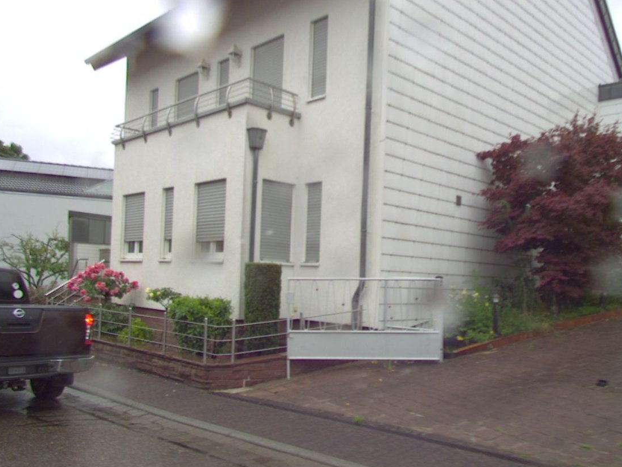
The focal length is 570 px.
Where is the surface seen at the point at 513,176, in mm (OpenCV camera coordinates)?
(3916, -1062, 10829)

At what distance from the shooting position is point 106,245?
16058 millimetres

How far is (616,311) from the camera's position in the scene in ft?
34.8

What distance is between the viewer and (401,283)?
30.7 feet

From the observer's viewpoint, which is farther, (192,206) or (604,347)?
(192,206)

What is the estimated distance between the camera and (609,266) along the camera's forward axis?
10548 millimetres

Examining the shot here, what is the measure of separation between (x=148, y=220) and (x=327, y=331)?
18.8 ft

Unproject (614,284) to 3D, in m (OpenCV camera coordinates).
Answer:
(6.10, 0.99, 11.06)

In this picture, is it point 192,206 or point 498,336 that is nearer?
point 498,336

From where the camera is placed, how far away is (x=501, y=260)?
11.8 meters

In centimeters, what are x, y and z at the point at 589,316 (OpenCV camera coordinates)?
(511, 148, 1011)

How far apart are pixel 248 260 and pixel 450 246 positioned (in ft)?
12.2

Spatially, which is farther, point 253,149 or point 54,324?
point 253,149

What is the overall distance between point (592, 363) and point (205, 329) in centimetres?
549

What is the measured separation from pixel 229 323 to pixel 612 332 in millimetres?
6429

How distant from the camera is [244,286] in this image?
918 centimetres

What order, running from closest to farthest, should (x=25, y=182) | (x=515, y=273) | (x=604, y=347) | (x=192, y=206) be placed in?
(x=604, y=347), (x=192, y=206), (x=515, y=273), (x=25, y=182)

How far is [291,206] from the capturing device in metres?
10.8

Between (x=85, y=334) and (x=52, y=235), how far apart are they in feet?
77.3

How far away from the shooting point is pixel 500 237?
11703 millimetres

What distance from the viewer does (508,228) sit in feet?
33.7

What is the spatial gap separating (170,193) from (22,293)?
13.4ft

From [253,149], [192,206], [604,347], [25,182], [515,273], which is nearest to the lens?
[604,347]
